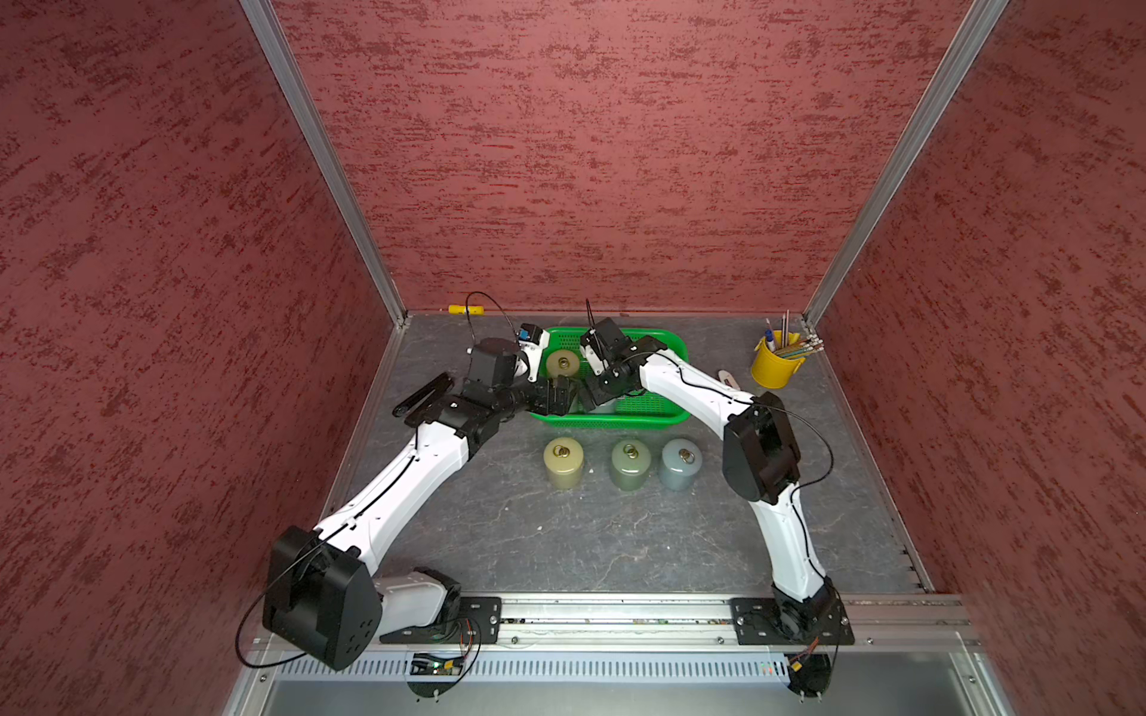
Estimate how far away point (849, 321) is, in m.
1.114
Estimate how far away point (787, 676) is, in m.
0.711
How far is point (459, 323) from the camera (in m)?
1.217
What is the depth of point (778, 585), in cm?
66.8
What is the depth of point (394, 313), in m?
1.238
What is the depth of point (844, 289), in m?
1.136
